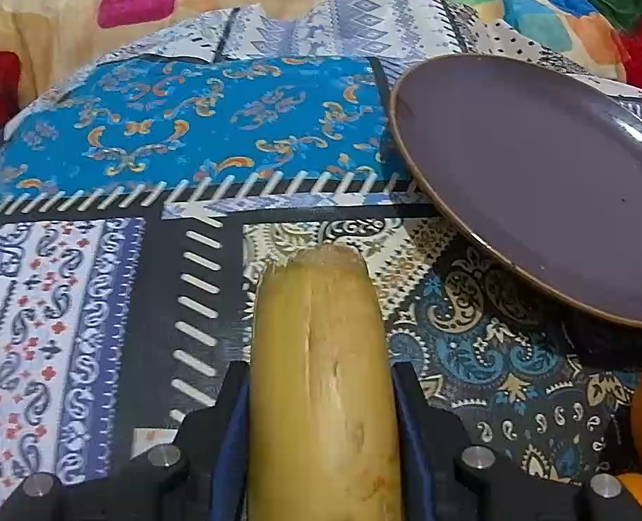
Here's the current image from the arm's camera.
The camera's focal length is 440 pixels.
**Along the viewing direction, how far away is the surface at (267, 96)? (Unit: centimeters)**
21.5 centimeters

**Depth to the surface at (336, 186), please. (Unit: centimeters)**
17.9 centimeters

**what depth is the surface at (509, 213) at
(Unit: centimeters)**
17.0 centimeters

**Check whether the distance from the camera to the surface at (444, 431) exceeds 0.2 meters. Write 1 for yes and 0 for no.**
0

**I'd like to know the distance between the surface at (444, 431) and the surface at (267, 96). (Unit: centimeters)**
18.7 centimeters

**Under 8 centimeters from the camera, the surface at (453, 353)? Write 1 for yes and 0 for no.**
0

